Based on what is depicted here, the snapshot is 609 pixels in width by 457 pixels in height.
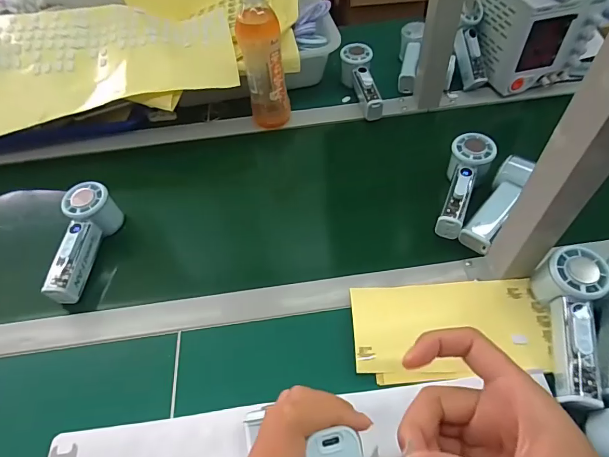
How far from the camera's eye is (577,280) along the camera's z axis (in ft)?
1.249

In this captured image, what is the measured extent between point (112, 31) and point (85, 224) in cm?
35.7

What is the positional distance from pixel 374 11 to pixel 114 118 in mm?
1842

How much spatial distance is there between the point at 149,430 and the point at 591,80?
475 mm

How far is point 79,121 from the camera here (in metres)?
0.665

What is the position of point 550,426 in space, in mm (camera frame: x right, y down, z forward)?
(115, 93, 179)

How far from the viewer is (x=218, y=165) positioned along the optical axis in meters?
1.094

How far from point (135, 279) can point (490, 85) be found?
3.215 feet

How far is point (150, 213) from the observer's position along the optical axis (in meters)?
1.072

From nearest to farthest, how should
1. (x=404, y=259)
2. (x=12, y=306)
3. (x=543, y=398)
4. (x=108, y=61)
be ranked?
(x=543, y=398) → (x=108, y=61) → (x=12, y=306) → (x=404, y=259)

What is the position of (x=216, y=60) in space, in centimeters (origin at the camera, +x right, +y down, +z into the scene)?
(-13.9, -26.5, 60.4)

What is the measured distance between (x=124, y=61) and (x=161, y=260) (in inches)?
24.91

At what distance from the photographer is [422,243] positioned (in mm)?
910

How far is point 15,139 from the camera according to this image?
650 millimetres

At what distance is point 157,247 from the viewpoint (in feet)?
3.613

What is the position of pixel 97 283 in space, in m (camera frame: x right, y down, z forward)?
(-0.275, 0.073, 0.519)

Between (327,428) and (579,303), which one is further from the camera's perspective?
(579,303)

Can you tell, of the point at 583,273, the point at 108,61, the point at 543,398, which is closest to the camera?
the point at 543,398

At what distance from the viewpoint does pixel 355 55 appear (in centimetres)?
66.8

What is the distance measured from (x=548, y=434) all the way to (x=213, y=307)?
42.6 cm

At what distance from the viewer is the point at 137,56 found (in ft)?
2.016

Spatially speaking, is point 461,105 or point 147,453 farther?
point 461,105

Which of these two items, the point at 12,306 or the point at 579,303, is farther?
the point at 12,306
